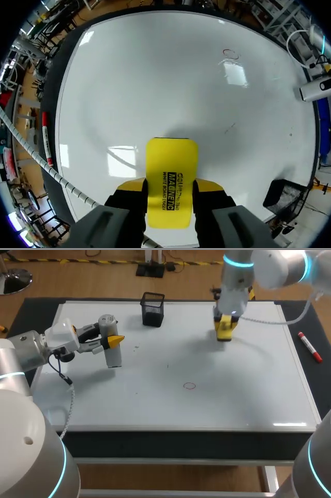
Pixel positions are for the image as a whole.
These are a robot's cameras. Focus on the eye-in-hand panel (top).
### checking depth order, the eraser at pixel (x=172, y=179) or the point at (x=81, y=141) nearer the camera? Answer in JSON.
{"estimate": "eraser at pixel (x=172, y=179)"}

### checking depth order, the point at (x=193, y=183) or the point at (x=184, y=100) nearer the camera? Answer in JSON.
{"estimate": "point at (x=193, y=183)"}

### The point at (x=171, y=51): more than 3.2 inches from the lens or not? Answer in JSON.
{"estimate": true}

### Tell me how far into the scene the point at (x=77, y=164) sits, measured from the camera. (in inches) A rough figure will do. Answer in JSON.
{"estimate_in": 6}

### Not the pixel distance, the real one: how far is the point at (x=148, y=108) from the eraser at pixel (x=172, y=179)? (in inches) A rough figure will do. Answer in JSON.
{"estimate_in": 4}

### The point at (x=77, y=164) is how far from the point at (x=104, y=95)? (in inches) A rough figure will do. Answer in JSON.
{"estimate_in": 5}

### Estimate the camera's range to the point at (x=148, y=108). (in inches) A rough figure will do. Answer in JSON.
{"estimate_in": 7}

### What distance is there between the point at (x=184, y=100) and the point at (x=193, y=183)? (in inches) A rough figure will do. Answer in JSON.
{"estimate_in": 5}

